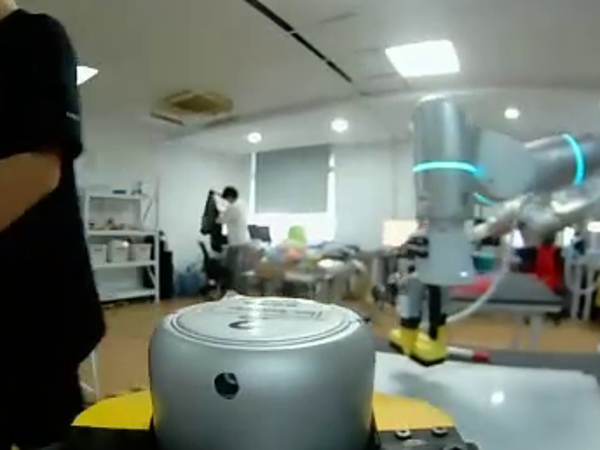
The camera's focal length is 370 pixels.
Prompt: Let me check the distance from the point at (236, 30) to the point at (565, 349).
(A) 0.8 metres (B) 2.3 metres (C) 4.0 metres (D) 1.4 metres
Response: (C)

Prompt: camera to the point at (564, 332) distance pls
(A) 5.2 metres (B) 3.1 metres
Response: (B)

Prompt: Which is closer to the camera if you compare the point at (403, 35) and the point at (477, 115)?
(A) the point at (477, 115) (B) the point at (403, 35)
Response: (B)

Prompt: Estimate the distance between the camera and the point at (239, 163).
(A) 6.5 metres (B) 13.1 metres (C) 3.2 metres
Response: (A)

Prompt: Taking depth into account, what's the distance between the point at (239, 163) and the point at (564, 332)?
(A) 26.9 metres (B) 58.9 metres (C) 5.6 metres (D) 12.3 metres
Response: (C)

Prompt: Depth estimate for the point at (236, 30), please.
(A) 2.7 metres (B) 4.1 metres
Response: (A)

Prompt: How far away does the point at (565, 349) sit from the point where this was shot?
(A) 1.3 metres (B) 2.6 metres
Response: (B)

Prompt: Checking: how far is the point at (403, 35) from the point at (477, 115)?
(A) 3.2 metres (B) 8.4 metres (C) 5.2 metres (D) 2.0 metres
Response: (D)

